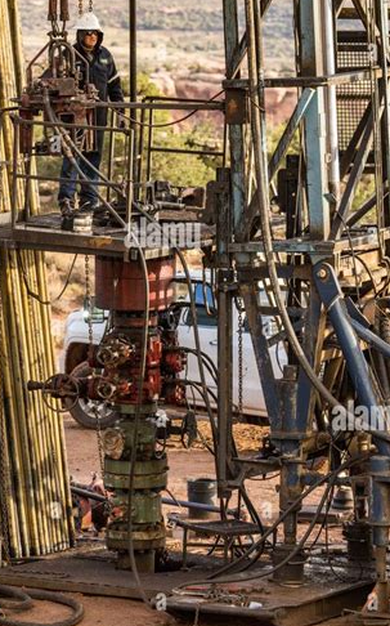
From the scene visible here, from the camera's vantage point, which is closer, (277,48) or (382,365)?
(382,365)

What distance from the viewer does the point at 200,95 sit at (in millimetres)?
57000

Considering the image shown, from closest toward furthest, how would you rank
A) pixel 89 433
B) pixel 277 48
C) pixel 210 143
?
pixel 89 433 → pixel 210 143 → pixel 277 48

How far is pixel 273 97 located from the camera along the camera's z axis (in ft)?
172

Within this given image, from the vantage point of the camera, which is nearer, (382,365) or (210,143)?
(382,365)

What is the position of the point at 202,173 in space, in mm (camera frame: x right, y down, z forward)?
(178, -3216, 43572)

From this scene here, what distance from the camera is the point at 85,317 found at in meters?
25.6

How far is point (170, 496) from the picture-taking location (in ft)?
63.2

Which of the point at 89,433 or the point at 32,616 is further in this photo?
the point at 89,433

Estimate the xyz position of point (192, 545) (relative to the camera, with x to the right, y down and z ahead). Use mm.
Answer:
(-24, 2146, 17556)

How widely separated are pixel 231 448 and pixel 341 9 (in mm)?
4069

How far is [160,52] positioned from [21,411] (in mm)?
60818

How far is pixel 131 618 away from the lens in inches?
594

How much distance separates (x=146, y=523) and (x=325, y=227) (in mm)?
3025

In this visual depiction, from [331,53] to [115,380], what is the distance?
3269 millimetres

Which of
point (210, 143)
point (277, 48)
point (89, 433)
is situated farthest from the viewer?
point (277, 48)

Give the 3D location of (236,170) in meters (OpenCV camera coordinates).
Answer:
(0.34, -1.19, 15.79)

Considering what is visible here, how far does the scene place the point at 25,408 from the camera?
16876mm

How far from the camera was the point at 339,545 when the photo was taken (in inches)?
689

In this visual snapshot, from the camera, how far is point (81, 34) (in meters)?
17.0

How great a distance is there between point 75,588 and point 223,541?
1.77m

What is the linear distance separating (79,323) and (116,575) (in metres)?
10.4

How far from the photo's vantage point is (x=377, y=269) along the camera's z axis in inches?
648
